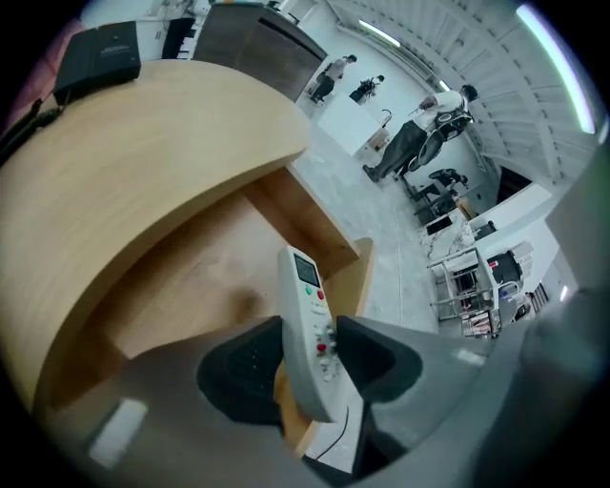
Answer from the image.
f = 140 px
How far is the spot at (236,204) from me, looking through this camera? Answer: About 18.3cm
What's the spatial distance between the remote at pixel (308,314) and the spot at (202,253)? Answer: About 13.3cm
Is the spot at (202,253) nearer the camera than the remote at pixel (308,314), or is it the reverse? Answer: The remote at pixel (308,314)
Which is the more distant of the spot at (340,120) and the spot at (403,285)? Answer: The spot at (340,120)
What's the as-the-crow-flies distance from the spot at (383,293) to the spot at (403,285)? Answer: About 38.0cm
